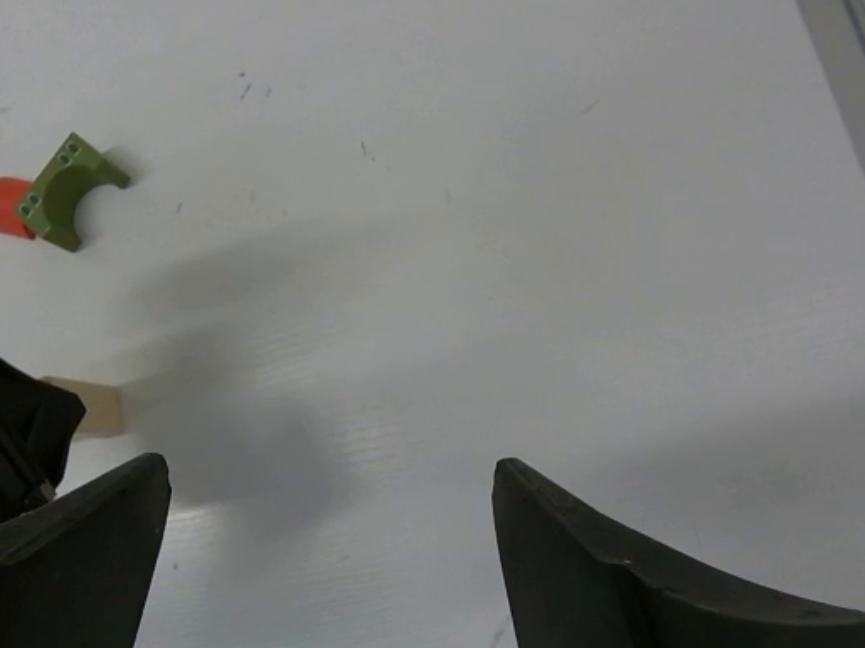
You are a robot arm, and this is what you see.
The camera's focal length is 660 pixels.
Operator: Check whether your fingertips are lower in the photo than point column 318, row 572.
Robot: no
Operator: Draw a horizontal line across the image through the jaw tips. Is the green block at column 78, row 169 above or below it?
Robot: above
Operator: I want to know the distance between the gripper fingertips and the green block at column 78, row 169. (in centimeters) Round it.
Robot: roughly 32 cm
